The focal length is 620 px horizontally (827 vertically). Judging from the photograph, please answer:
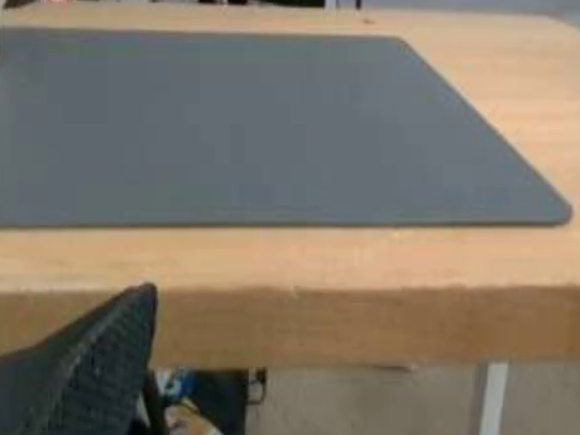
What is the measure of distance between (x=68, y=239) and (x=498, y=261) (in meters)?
0.127

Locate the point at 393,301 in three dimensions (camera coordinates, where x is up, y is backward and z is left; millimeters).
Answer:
(-17, -158, -28)

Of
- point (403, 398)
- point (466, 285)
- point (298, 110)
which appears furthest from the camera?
point (403, 398)

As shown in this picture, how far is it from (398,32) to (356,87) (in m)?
0.240

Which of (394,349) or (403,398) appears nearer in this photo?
(394,349)

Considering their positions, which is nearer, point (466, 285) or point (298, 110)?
point (466, 285)

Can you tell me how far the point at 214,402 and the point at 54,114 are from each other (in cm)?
103.5

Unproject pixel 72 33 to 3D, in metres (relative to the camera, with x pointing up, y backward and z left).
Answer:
(0.112, -0.532, 0.177)

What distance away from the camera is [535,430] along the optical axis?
132.4 cm

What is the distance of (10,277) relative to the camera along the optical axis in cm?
16.8

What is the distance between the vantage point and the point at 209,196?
0.701ft

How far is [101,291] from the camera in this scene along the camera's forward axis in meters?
0.164

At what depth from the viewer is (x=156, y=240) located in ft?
0.611

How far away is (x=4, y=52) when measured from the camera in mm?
453

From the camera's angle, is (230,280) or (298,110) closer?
(230,280)

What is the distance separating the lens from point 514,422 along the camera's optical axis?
1345 mm

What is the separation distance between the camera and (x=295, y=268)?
0.552 feet

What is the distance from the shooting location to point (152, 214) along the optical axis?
201mm

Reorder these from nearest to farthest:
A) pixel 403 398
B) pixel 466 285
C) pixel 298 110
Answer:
pixel 466 285, pixel 298 110, pixel 403 398

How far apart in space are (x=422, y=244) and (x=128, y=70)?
274mm

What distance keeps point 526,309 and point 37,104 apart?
265 millimetres

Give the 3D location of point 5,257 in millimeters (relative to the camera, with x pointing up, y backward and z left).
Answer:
(-9, -178, 79)

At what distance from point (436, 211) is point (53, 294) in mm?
117
